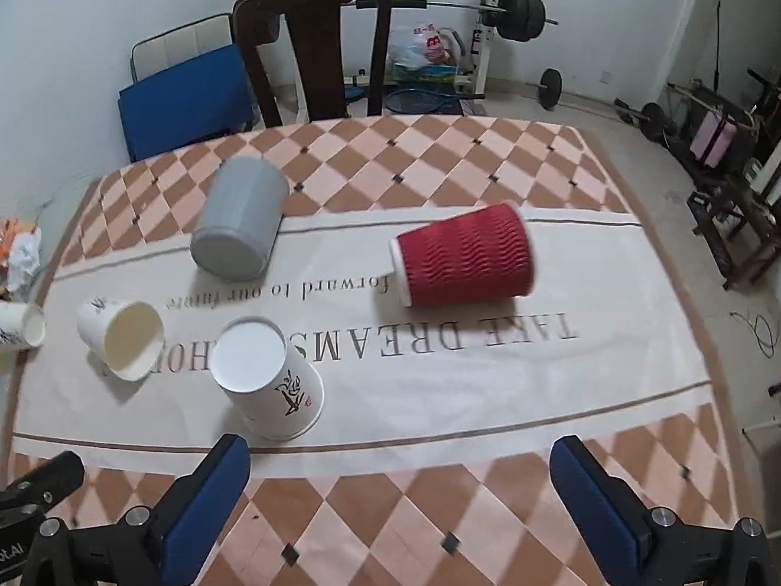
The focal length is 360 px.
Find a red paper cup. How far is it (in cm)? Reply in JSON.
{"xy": [472, 256], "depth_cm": 27.5}
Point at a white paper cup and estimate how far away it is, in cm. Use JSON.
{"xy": [259, 369], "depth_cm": 20.7}
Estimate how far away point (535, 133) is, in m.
0.48
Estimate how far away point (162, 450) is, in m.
0.26
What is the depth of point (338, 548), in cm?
23.3
